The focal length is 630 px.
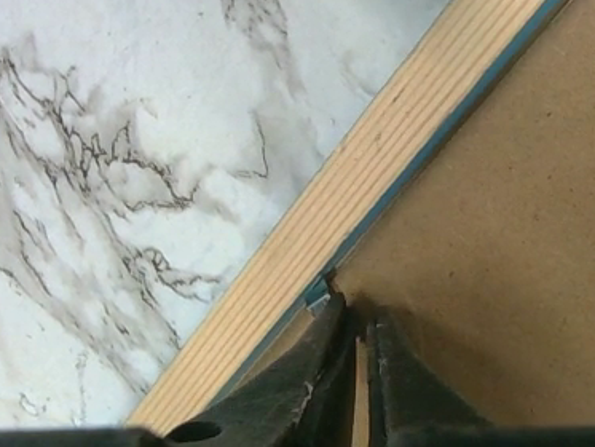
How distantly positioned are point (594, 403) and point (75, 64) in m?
0.169

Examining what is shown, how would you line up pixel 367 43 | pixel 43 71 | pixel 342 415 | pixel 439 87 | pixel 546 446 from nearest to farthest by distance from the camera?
pixel 546 446
pixel 342 415
pixel 439 87
pixel 367 43
pixel 43 71

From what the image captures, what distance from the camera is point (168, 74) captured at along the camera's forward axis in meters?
0.180

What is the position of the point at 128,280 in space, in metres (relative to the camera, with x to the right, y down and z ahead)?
(-0.052, 0.018, 0.202)

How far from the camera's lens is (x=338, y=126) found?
0.519 ft

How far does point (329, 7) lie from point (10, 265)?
14.5 centimetres

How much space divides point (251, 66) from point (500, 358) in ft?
0.317

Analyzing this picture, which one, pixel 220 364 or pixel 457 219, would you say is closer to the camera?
pixel 457 219

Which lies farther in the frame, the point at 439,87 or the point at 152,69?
the point at 152,69

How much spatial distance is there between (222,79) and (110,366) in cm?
10.4

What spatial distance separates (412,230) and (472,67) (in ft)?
0.135

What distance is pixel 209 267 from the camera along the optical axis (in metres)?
0.186

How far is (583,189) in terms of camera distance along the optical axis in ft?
0.405

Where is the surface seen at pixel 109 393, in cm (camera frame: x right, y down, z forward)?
(-6.2, 5.7, 21.7)

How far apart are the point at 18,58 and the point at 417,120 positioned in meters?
0.138

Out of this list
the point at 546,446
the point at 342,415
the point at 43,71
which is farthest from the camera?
the point at 43,71

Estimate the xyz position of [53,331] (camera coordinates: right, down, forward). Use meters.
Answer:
(-0.082, 0.037, 0.223)

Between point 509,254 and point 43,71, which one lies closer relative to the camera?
point 509,254

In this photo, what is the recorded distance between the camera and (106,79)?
0.191 meters

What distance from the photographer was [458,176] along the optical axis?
0.447ft

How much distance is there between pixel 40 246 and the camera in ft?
0.715

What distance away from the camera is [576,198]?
12.4cm

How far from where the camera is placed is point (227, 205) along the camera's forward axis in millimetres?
179
